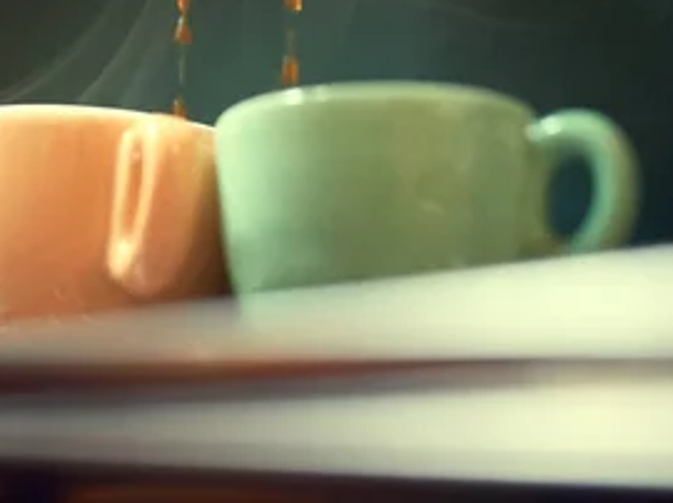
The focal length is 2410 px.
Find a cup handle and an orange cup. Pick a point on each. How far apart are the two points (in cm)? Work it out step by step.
Cup handle: at (155, 205), depth ≈ 50.2 cm
Orange cup: at (56, 215), depth ≈ 49.7 cm
Gap across the image ≈ 2.1 cm
Depth gap = 50.2 - 49.7 = 0.5 cm
Straight-line distance = √(gap across the image² + depth gap²) = √(2.1² + 0.5²) = 2.2 cm
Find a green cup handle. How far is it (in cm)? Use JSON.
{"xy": [601, 173], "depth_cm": 47.5}
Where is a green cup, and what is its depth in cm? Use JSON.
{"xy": [405, 183], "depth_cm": 46.6}
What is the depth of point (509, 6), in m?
0.580
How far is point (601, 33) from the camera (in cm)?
55.5
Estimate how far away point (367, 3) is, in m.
0.623
